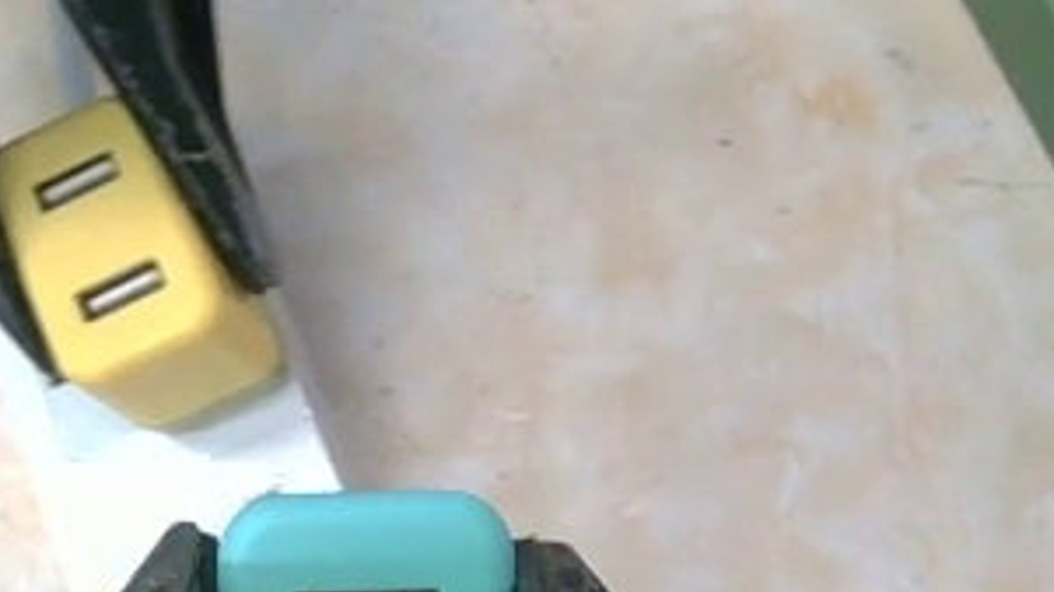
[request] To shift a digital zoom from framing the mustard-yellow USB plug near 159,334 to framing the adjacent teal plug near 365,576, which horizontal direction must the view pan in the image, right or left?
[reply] Right.
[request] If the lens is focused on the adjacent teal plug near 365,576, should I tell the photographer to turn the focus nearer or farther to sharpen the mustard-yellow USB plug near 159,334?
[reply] Farther.
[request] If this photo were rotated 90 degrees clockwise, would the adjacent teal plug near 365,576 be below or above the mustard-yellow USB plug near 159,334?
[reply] Below.
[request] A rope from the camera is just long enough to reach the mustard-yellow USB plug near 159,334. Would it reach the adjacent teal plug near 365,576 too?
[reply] Yes.
